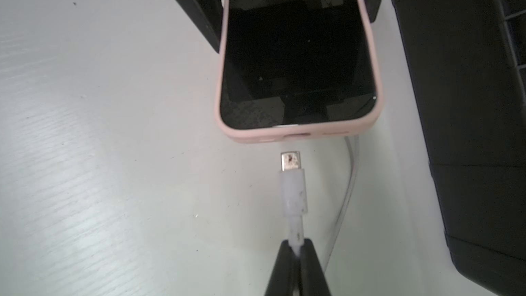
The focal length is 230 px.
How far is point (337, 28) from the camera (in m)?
0.096
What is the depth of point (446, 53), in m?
0.211
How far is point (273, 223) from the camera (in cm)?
18.8
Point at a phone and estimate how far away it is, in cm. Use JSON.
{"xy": [297, 45], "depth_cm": 9.7}
